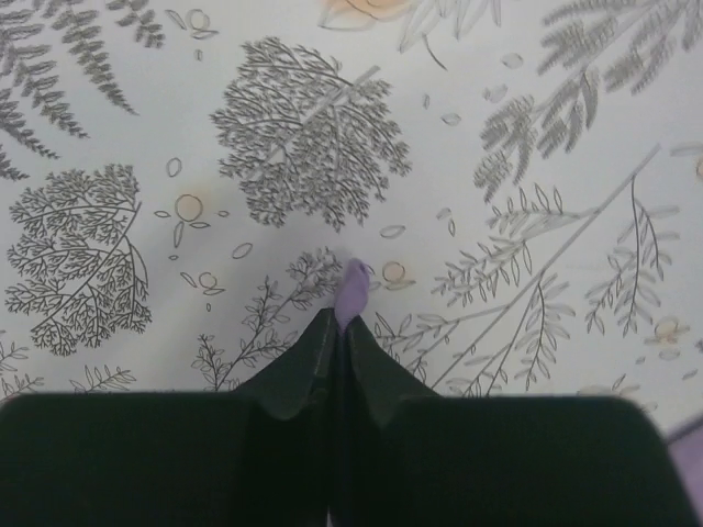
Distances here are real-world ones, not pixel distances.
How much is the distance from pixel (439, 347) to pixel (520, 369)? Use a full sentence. The distance of pixel (439, 347) from pixel (520, 369) is about 3.1 cm.
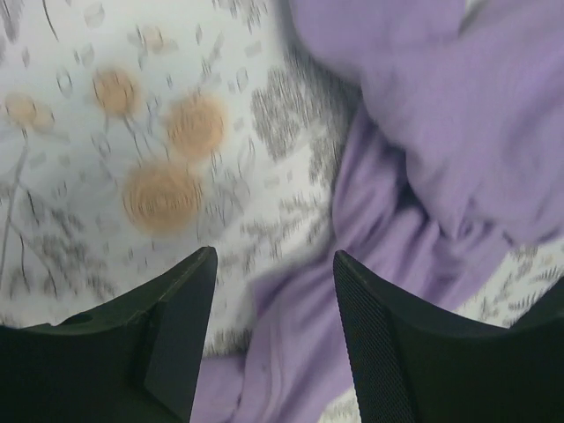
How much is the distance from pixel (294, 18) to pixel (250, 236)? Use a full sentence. The distance of pixel (294, 18) from pixel (250, 236) is about 11.6 cm.
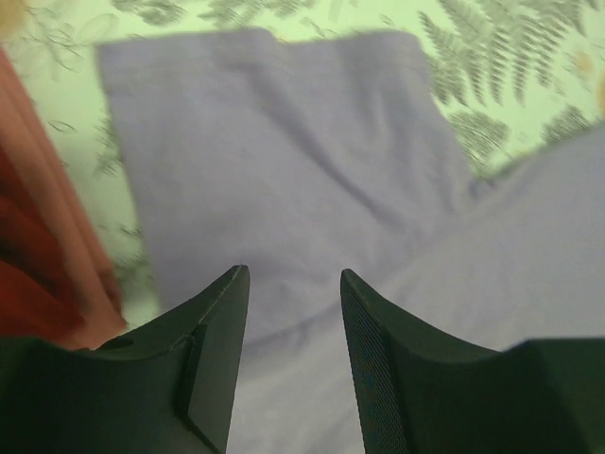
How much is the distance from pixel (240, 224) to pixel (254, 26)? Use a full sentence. The distance of pixel (240, 224) from pixel (254, 26) is about 10.3 cm.
